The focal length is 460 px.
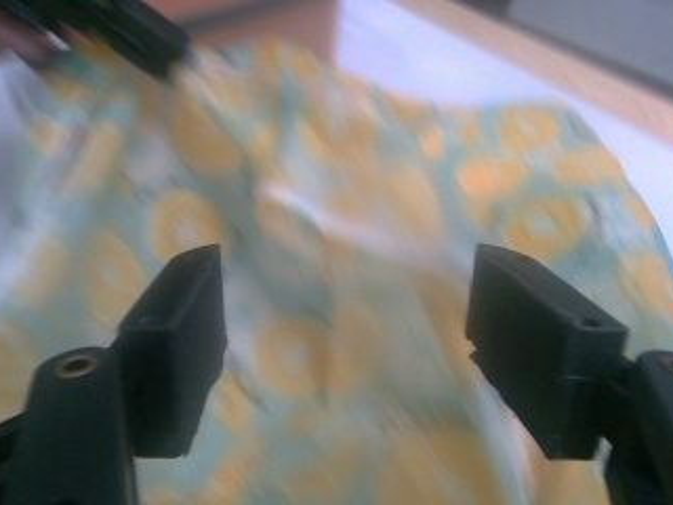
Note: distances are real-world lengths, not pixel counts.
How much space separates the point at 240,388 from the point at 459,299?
4.56 inches

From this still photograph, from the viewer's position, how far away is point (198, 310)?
0.079 m

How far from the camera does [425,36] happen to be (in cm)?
49.1

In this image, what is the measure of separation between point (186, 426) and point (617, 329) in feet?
0.223

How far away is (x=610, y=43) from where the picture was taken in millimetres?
1566

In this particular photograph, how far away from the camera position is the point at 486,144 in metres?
0.360

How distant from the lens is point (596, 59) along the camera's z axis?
1.626 m

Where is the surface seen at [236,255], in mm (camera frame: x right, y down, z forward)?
(-55, 2, 248)

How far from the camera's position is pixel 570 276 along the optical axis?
262mm

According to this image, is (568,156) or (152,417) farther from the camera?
(568,156)

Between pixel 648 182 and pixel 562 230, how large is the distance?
12.2 centimetres

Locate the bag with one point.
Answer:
(335,211)

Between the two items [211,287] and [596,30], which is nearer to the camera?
[211,287]

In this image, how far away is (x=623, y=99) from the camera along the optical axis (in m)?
0.454

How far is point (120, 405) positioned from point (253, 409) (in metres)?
0.157

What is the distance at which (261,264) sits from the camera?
0.791 feet

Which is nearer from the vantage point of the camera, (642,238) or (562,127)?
(642,238)

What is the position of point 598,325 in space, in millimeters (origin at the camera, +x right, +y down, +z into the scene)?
(40, 11, 72)
